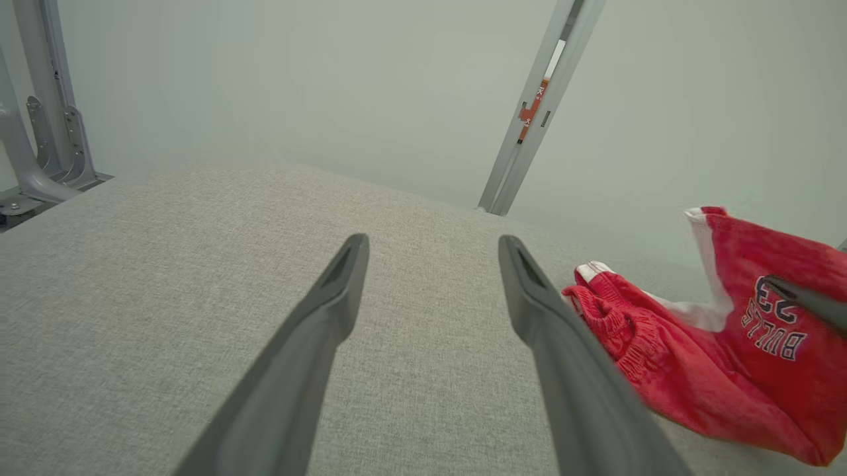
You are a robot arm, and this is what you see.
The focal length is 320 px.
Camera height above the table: 0.200 meters
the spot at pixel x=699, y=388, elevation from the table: 0.029 meters
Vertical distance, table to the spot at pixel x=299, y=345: 0.138 meters
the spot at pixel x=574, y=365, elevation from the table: 0.149 meters
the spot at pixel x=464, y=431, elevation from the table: 0.000 meters
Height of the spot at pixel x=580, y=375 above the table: 0.150 meters
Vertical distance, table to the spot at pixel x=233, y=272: 0.000 meters
